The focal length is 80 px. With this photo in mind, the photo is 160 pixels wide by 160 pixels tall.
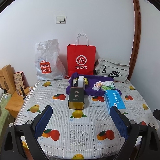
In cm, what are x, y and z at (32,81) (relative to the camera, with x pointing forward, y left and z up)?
(78.0, 56.7, -0.9)

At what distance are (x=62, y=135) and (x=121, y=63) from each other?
0.74 meters

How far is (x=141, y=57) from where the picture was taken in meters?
0.60

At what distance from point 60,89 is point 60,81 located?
106 mm

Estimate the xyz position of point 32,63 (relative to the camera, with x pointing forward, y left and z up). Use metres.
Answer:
(0.678, 0.506, 0.180)

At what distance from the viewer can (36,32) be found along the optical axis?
1.714 ft

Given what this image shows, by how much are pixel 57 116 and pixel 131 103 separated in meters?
0.49

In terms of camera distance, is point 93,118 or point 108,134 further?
point 93,118

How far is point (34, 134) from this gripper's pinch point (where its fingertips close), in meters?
0.09

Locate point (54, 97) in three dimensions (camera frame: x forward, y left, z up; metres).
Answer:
(0.446, 0.161, -0.108)

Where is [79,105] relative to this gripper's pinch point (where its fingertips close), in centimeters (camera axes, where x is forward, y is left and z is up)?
(23.8, 0.3, -8.6)

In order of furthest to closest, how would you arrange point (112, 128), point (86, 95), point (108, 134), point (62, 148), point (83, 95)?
1. point (86, 95)
2. point (83, 95)
3. point (112, 128)
4. point (108, 134)
5. point (62, 148)

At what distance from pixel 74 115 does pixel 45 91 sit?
0.902ft

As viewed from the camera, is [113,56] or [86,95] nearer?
[86,95]

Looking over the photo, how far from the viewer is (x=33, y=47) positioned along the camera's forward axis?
597 mm

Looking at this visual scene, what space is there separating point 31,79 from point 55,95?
53.1cm

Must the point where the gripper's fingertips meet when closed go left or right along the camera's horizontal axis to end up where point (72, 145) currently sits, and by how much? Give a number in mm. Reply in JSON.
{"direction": "left", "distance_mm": 34}

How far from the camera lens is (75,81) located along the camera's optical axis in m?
0.55

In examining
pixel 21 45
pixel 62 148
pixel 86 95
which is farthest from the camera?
pixel 21 45

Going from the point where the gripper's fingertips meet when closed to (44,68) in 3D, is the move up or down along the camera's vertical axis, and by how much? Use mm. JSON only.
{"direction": "up", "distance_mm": 132}

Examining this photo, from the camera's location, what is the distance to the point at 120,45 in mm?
666

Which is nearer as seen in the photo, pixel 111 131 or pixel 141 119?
pixel 111 131

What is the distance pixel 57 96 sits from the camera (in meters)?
0.45

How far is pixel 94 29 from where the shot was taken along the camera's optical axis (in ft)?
1.90

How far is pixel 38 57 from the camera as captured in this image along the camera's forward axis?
47.0 centimetres

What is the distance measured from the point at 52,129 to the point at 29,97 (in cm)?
28.6

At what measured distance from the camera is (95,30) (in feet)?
1.91
